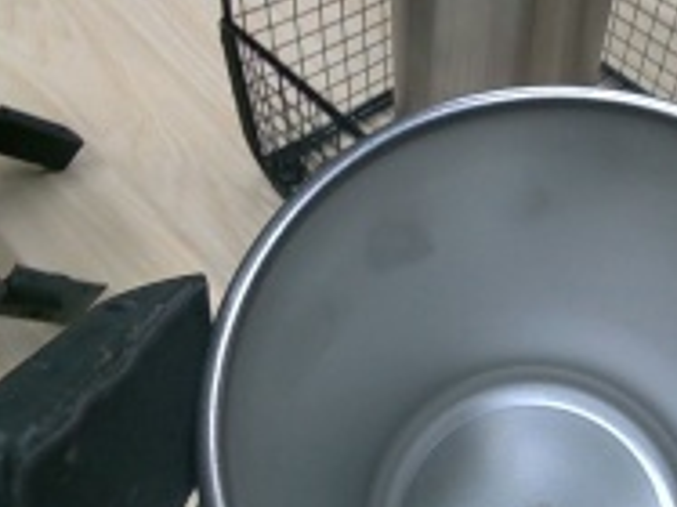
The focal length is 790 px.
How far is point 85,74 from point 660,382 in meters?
0.440

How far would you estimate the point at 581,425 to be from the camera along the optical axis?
0.365 feet

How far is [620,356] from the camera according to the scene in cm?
10.7

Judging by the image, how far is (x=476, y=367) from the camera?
113mm

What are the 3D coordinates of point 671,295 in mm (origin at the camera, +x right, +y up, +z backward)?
(44, -6, -99)

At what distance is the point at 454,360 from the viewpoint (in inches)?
4.41

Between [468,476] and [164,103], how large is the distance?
38.9 centimetres

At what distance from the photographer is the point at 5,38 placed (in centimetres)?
50.6

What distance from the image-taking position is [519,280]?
10.6cm

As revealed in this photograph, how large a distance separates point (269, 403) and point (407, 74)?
238mm

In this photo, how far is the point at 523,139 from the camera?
9.6 cm

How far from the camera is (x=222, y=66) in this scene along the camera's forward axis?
0.481 meters

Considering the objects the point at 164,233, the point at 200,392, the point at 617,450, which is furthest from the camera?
the point at 164,233

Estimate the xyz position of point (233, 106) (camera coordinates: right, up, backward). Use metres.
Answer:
(-0.056, 0.082, -0.461)

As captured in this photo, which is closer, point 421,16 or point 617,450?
point 617,450

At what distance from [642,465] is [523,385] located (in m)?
0.021

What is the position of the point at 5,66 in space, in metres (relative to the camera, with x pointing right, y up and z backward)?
(-0.184, 0.106, -0.492)

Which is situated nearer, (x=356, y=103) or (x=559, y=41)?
(x=559, y=41)

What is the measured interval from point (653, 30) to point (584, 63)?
232 millimetres

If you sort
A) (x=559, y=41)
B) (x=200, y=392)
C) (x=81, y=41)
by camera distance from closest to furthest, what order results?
(x=200, y=392) → (x=559, y=41) → (x=81, y=41)

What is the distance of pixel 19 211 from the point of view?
0.426 meters

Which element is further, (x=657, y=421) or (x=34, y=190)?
(x=34, y=190)

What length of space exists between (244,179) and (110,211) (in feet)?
0.218
